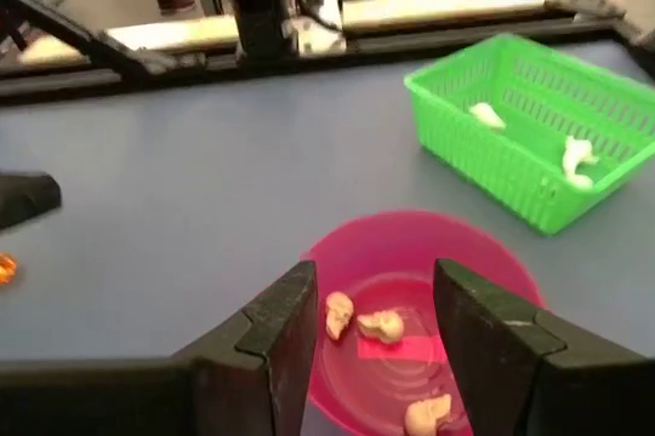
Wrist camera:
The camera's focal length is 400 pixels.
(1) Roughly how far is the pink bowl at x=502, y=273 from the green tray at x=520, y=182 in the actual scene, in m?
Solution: 0.073 m
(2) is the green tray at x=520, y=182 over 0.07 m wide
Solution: Yep
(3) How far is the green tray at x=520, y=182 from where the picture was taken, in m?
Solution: 0.240 m
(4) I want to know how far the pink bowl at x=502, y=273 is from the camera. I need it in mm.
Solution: 195 mm
